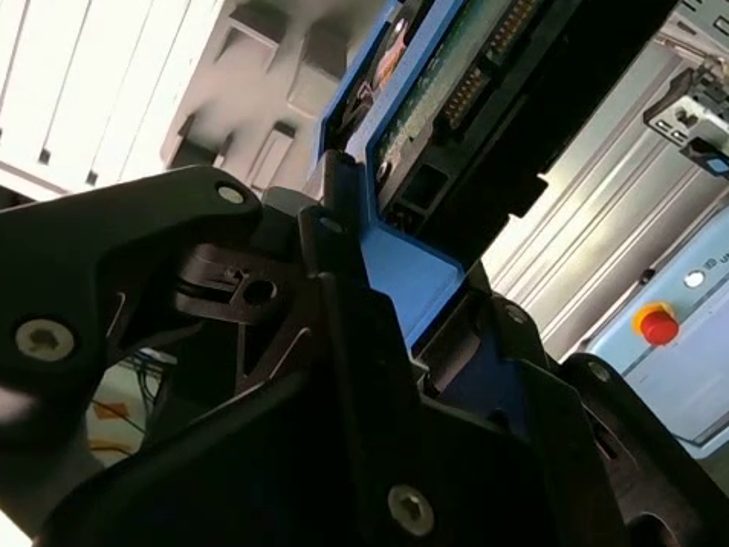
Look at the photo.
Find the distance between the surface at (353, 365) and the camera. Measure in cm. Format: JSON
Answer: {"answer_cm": 8.4}
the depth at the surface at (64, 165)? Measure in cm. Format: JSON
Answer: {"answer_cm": 49.1}
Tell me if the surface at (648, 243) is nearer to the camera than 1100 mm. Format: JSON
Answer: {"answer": true}
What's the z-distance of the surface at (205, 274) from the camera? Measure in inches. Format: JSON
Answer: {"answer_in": 4.2}
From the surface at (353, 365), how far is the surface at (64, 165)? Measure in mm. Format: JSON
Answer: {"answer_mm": 487}
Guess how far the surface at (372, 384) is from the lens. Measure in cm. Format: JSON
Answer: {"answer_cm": 8.2}
